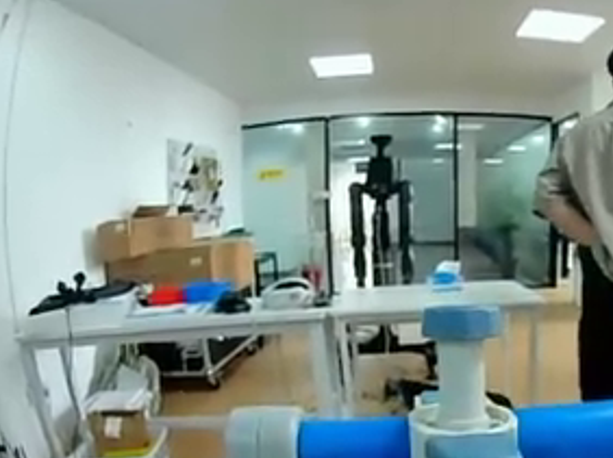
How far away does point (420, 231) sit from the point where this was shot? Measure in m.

around 5.63 metres

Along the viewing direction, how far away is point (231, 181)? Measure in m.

around 5.69 metres

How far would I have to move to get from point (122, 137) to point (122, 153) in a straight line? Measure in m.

around 0.12 metres

